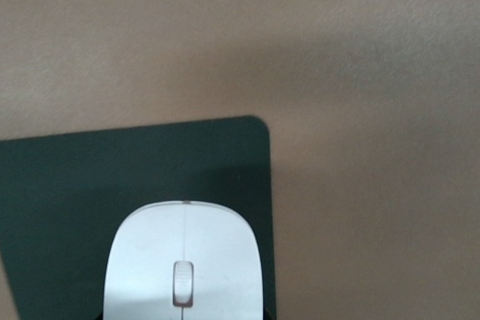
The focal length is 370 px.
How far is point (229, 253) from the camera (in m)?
0.129
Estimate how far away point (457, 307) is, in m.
0.233
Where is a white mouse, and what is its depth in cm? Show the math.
Pixel: (183, 292)
Endpoints: (103, 309), (262, 309)
Span in pixels = 262 - 103 = 159 px
Physical span ~ 5.6 cm
Depth = focal length * physical span / span in pixels = 370 * 5.6 / 159 = 13.0 cm
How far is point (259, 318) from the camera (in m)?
0.129
